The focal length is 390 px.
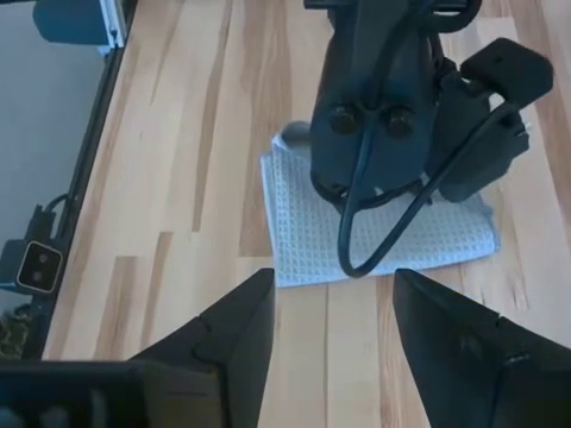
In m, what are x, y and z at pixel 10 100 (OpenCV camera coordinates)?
(-1.181, -0.488, 1.683)

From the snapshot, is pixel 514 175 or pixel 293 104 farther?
pixel 293 104

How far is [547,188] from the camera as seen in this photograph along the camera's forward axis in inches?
14.37

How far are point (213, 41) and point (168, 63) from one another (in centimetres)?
6.6

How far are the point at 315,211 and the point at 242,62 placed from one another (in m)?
0.228

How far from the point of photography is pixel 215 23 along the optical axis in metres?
0.522

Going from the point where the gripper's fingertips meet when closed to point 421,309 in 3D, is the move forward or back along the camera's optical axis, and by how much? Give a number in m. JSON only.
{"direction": "back", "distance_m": 0.023}

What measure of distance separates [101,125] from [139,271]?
203 mm

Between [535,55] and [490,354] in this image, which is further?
[535,55]

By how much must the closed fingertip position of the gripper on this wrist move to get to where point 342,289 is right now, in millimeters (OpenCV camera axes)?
(39, 51, 248)

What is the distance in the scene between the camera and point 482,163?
0.233 metres

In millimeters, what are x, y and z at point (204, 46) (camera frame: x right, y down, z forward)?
(-106, -218, 507)

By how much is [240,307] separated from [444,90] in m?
0.216

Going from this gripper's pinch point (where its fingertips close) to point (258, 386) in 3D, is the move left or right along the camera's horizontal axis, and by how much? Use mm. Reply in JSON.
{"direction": "left", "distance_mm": 20}

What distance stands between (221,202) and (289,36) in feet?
0.792

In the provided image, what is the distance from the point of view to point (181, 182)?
0.429 meters

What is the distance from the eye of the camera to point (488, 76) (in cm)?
27.2

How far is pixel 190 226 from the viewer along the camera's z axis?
0.406 m

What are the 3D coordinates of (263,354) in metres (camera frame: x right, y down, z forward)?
(-0.005, 0.032, 0.087)

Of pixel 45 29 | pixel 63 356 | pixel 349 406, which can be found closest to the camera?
pixel 349 406

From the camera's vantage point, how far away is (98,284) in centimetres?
39.5

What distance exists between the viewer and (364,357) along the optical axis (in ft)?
1.084

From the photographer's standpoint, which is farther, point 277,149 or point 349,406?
point 277,149

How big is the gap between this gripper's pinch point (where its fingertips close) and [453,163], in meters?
0.167

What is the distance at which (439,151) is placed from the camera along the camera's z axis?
9.65 inches

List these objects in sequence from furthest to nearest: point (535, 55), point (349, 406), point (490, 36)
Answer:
1. point (490, 36)
2. point (349, 406)
3. point (535, 55)

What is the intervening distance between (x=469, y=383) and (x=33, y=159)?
1.798m
